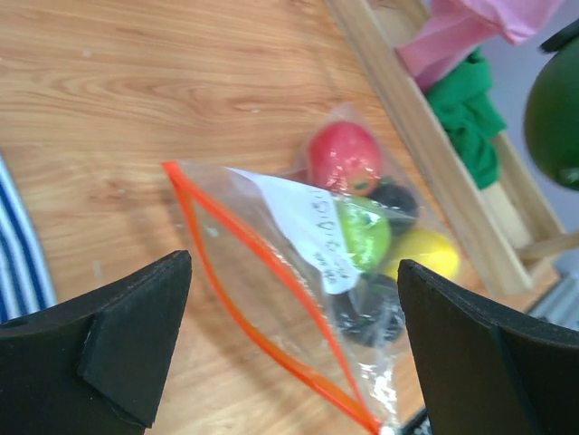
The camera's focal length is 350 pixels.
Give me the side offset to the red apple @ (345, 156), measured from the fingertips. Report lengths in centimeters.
right 4.4 cm
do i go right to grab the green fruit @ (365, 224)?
yep
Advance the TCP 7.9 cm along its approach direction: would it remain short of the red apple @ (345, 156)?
yep
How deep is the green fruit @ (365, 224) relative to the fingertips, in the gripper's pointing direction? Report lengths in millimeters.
111 mm
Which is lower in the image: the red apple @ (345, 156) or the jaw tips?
the jaw tips
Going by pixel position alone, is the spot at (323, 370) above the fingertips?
nope
